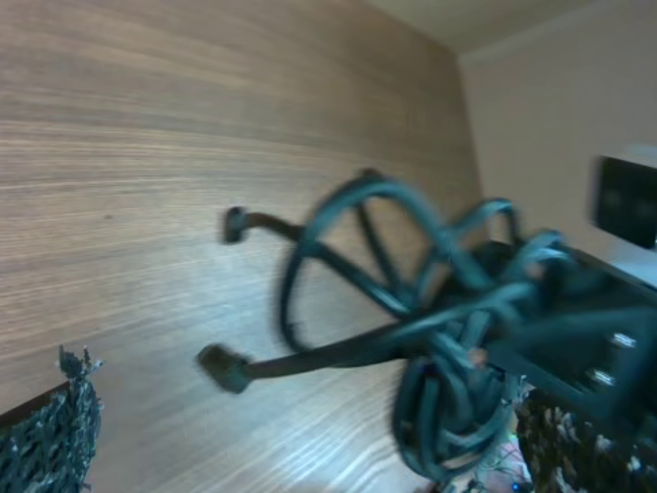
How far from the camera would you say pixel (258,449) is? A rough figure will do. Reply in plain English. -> The z-distance from the camera to pixel (258,449) is 407 mm.
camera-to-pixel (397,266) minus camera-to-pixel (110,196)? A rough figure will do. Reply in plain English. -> Relative to pixel (110,196), pixel (397,266) is further back by 315 mm.
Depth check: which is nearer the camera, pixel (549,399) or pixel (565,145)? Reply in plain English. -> Between pixel (549,399) and pixel (565,145), the one that comes first in depth is pixel (549,399).
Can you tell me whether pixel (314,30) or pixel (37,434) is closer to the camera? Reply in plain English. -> Checking pixel (314,30) against pixel (37,434), the one with less depth is pixel (37,434).
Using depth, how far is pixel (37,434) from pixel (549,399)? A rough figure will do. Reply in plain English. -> In the real scene, pixel (37,434) and pixel (549,399) are separated by 93 mm, point to point.
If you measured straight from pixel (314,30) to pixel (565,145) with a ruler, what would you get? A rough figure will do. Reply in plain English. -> Straight-line distance, pixel (314,30) to pixel (565,145): 562 mm.
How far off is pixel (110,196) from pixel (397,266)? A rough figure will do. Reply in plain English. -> The 3D distance between pixel (397,266) and pixel (110,196) comes to 417 mm.
